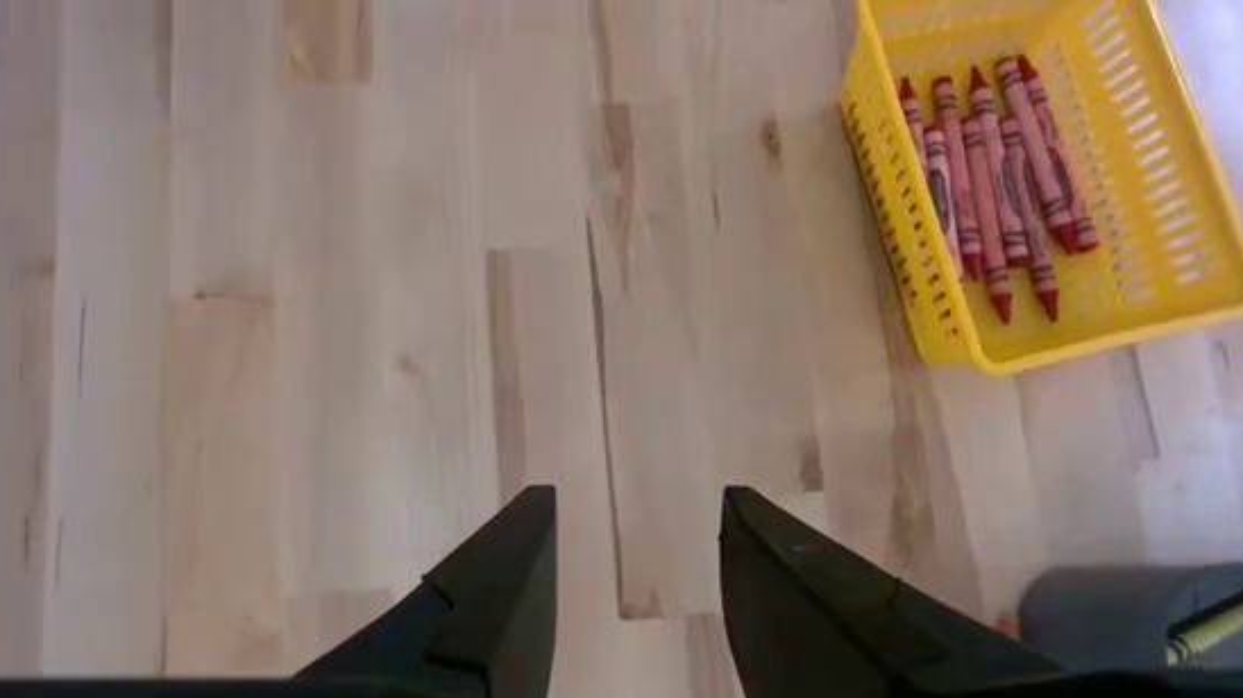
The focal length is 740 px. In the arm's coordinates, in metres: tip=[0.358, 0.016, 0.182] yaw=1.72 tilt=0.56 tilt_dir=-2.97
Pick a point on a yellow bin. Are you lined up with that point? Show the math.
Yellow bin: at (1201, 216)
Going straight down, the gripper lands at: (618, 548)
Gap right in the picture ≈ 0.216 m
Gap up in the picture ≈ 0.121 m
Picture right, in the arm's axes = (cos(yaw), sin(yaw)) = (cos(1.72), sin(1.72)) = (-0.149, 0.989)
Picture up, in the arm's axes = (-sin(yaw), cos(yaw)) = (-0.989, -0.149)
Move = gap right × picture right + gap up × picture up = 0.216 × (-0.149, 0.989) + 0.121 × (-0.989, -0.149) = (-0.152, 0.196) m
New position = tip + move = (0.358, 0.016) + (-0.152, 0.196) = (0.206, 0.212) m
Distance to move = √((-0.152)² + 0.196²) = 0.248 m
Lined up (within 0.02 m)? 0.248 ≥ 0.02, so no
